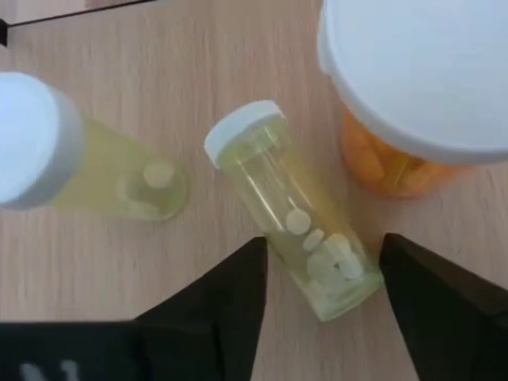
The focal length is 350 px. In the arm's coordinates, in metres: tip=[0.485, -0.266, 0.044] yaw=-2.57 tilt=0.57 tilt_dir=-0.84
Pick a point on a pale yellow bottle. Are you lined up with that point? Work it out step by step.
Pale yellow bottle: pixel (295, 229)
Where the gripper would land: (326, 250)
Offset right in the image ≈ -0.009 m
Offset up in the image ≈ 0.006 m
Image right, in the arm's axes = (cos(yaw), sin(yaw)) = (cos(-2.57), sin(-2.57)) = (-0.841, -0.541)
Image up, in the arm's axes = (-sin(yaw), cos(yaw)) = (0.541, -0.841)
Move = offset right × image right + offset up × image up = -0.009 × (-0.841, -0.541) + 0.006 × (0.541, -0.841) = (0.011, 0.000) m
Goal = tip + move = (0.485, -0.266) + (0.011, 0.000) = (0.496, -0.266) m
Distance to move = √(0.011² + 0.000²) = 0.011 m
Lined up (within 0.02 m)? 0.011 < 0.02, so yes
